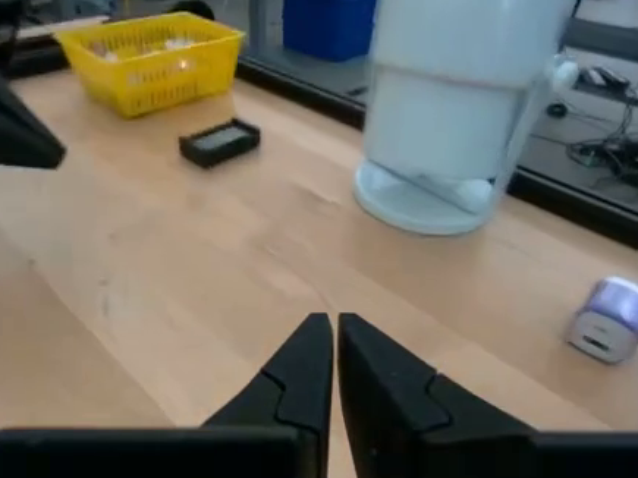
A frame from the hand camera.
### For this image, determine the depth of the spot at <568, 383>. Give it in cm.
about 25.0 centimetres

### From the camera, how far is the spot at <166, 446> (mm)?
about 34 millimetres

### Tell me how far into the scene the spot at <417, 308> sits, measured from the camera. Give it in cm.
about 28.3 centimetres

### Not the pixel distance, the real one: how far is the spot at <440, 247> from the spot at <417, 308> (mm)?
about 65 millimetres

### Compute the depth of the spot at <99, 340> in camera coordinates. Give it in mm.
about 240 millimetres

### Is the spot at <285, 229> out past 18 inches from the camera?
no

